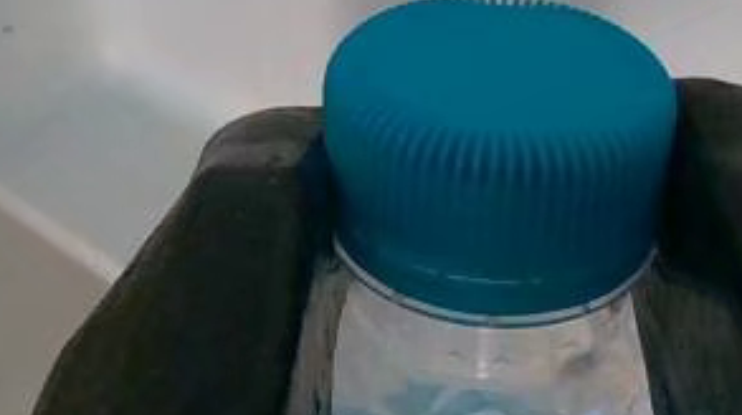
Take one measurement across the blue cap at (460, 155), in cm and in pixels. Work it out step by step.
Physical span ≈ 2.7 cm
Edge pixels: (324, 148), (665, 167)
Span in pixels = sqrt((665 - 324)^2 + (167 - 148)^2) = 342 px
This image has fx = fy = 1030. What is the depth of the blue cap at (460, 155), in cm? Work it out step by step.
Distance from the camera = focal length * physical span / span in pixels = 1030 * 2.7 / 342 = 8.1 cm
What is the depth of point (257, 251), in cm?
6.8
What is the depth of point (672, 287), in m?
0.082
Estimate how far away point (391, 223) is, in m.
0.078
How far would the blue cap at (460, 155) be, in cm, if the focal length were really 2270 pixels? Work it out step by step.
Distance from the camera = focal length * physical span / span in pixels = 2270 * 2.7 / 342 = 17.9 cm
